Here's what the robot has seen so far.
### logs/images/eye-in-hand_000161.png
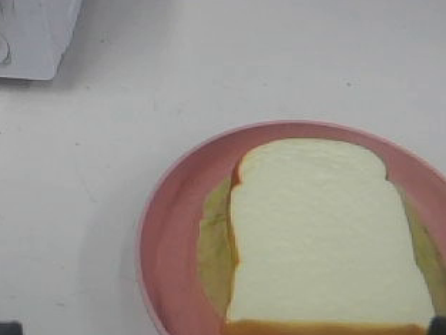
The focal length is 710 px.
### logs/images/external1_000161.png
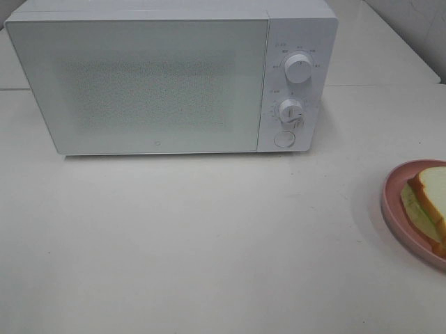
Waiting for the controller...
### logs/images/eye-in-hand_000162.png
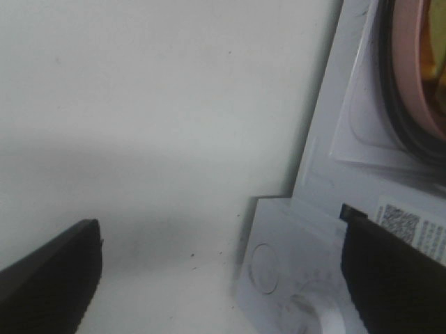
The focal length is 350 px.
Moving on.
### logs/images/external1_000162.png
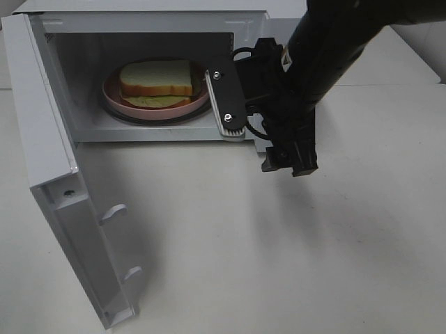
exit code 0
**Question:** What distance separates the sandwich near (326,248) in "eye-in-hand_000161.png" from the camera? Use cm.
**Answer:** 38.7

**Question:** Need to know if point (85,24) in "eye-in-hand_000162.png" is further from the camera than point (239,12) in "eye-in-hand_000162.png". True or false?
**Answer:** False.

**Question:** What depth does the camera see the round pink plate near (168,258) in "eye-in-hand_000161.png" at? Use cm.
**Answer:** 43.1

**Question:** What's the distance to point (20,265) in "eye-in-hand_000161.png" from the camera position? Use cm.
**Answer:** 43.4

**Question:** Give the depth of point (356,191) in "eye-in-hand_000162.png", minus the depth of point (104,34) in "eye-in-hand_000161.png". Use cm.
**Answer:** -38.3

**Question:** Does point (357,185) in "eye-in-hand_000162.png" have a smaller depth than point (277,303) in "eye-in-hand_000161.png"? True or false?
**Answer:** True.

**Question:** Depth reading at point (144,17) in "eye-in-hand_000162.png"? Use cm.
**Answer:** 23.2

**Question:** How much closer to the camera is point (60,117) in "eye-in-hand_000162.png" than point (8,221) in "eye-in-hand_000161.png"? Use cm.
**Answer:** 23.4

